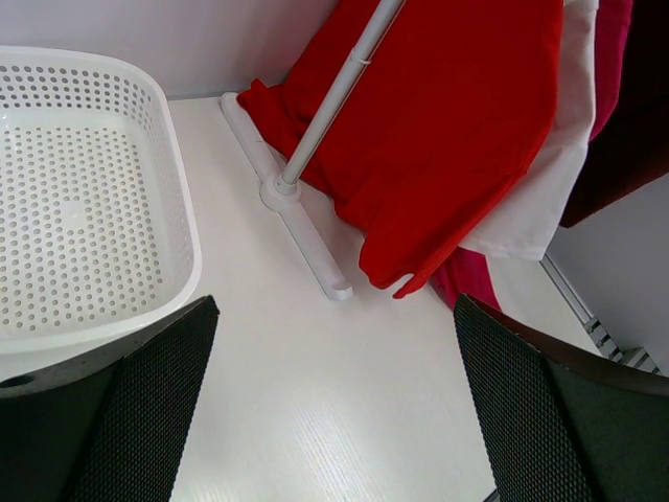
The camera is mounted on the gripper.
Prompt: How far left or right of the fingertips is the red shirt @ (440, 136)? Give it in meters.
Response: Right 0.108 m.

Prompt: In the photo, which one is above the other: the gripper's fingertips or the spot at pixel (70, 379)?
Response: The gripper's fingertips.

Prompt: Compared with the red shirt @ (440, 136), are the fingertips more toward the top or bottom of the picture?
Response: Bottom.

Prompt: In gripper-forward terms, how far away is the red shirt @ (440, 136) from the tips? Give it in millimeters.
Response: Approximately 278 mm.

